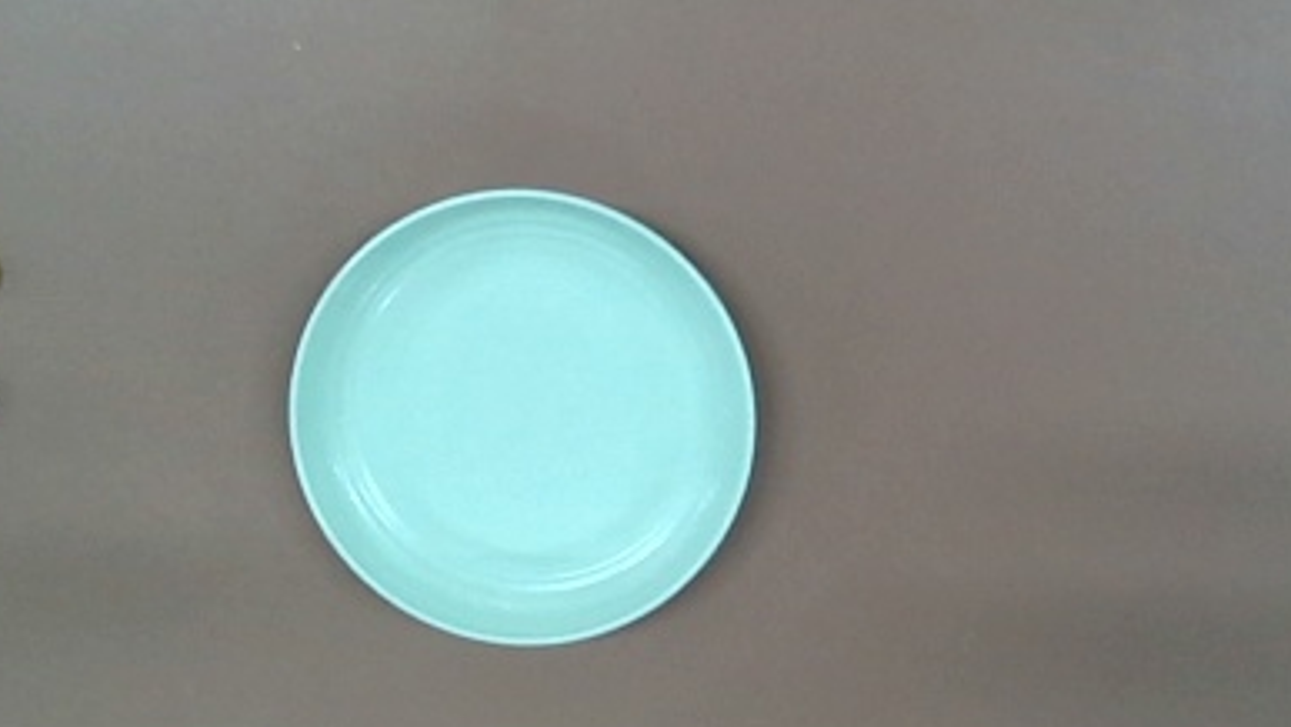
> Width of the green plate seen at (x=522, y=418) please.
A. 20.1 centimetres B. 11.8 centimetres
A. 20.1 centimetres
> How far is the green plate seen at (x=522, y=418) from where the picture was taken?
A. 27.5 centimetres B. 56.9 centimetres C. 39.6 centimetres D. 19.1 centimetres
B. 56.9 centimetres
